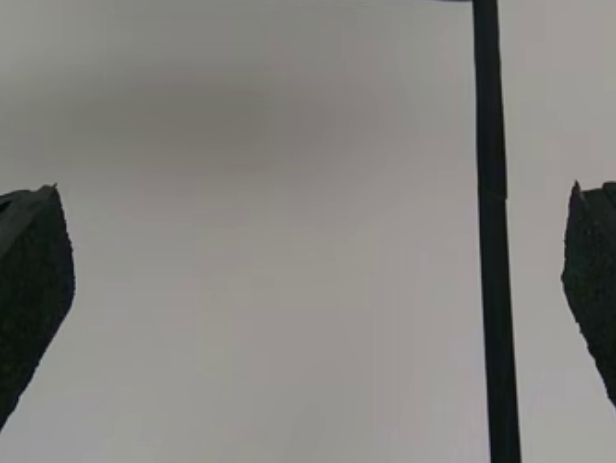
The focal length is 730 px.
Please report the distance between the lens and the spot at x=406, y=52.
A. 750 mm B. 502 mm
B.
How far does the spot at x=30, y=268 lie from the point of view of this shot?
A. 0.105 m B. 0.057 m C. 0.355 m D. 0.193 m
A.
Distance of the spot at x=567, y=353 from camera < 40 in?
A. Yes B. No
A.
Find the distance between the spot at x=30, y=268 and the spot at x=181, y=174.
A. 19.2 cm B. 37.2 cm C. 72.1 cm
B.
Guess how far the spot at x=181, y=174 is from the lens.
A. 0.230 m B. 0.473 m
B.
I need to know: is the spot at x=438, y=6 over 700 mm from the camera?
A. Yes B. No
B.
